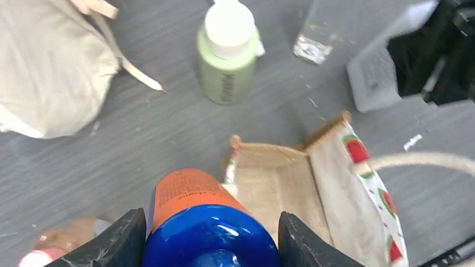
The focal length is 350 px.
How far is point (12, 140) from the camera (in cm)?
49.4
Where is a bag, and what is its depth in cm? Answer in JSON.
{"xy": [15, 49], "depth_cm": 27.6}
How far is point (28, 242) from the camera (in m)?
0.478
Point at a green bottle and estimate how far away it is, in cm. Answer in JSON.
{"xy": [227, 39], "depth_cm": 34.5}
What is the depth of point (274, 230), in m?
0.477
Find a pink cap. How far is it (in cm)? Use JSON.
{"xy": [35, 260], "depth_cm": 28.3}
